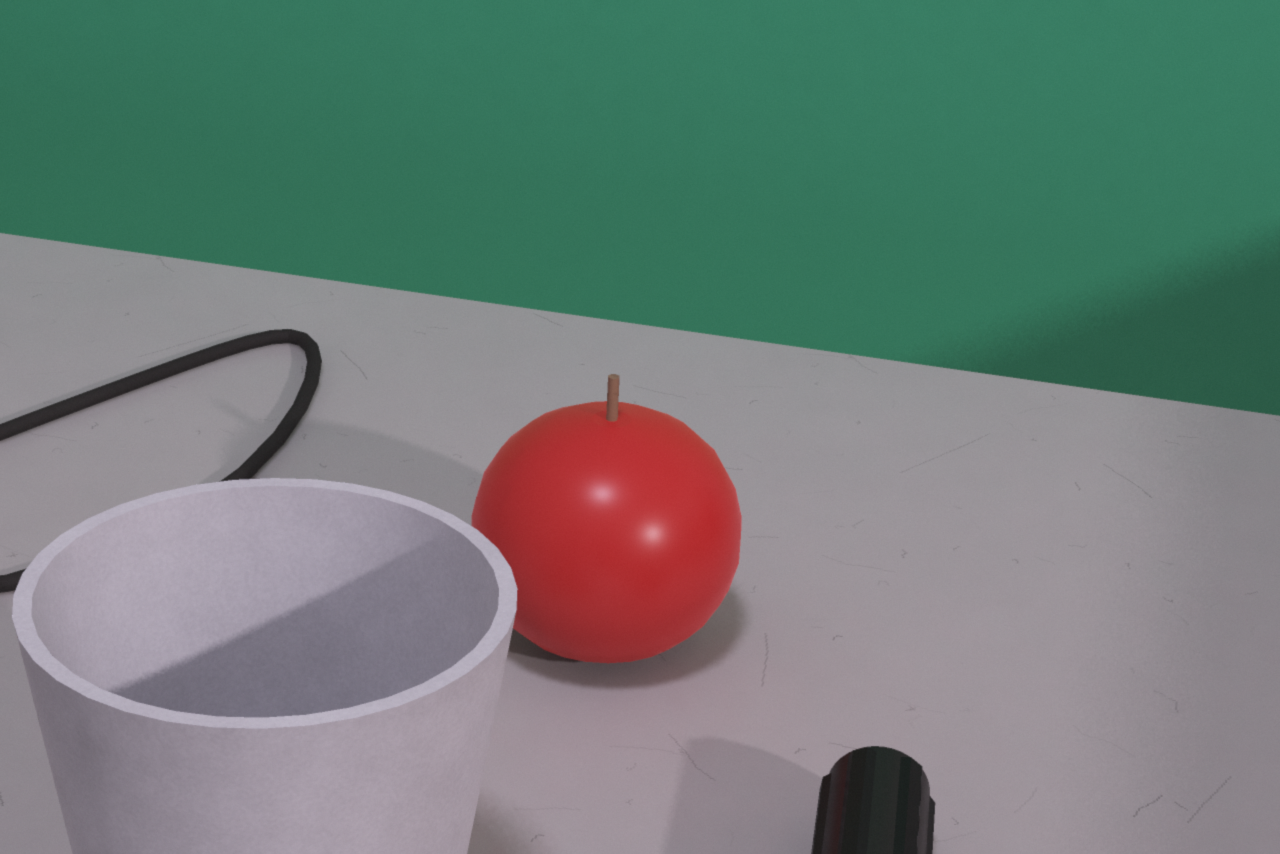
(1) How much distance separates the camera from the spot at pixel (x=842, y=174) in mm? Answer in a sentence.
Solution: Judging by eye, the spot at pixel (x=842, y=174) is 790 millimetres from the camera.
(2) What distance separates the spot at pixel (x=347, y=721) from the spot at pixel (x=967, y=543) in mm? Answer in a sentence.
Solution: As the crow flies, the spot at pixel (x=347, y=721) to the spot at pixel (x=967, y=543) is 265 millimetres.
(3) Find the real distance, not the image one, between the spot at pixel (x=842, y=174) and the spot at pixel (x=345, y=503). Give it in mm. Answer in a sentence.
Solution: The straight-line distance between the spot at pixel (x=842, y=174) and the spot at pixel (x=345, y=503) is 385 millimetres.
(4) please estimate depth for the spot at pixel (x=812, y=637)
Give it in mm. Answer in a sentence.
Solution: The z-distance from the camera to the spot at pixel (x=812, y=637) is 559 millimetres.
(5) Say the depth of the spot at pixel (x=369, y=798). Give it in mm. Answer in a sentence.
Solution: The spot at pixel (x=369, y=798) is at a depth of 381 millimetres.
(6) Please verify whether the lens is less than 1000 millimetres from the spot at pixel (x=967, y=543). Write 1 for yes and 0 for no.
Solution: 1
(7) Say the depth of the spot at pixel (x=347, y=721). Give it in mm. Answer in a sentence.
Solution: Measured from the camera, the spot at pixel (x=347, y=721) is 370 millimetres away.
